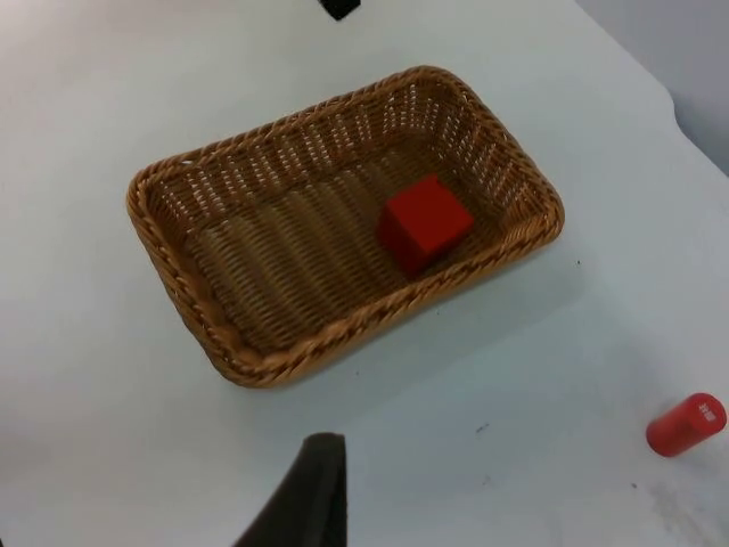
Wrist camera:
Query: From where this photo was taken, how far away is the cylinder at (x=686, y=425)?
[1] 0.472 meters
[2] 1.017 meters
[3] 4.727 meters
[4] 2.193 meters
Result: 1
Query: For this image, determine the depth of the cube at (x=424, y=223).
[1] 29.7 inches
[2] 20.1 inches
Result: 2
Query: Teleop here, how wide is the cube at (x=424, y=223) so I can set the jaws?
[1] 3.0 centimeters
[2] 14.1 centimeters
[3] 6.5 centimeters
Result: 3
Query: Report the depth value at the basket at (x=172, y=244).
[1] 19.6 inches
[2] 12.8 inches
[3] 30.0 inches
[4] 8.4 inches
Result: 1
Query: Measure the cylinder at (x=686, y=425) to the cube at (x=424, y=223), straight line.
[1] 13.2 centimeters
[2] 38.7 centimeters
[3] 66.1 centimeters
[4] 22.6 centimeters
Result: 4
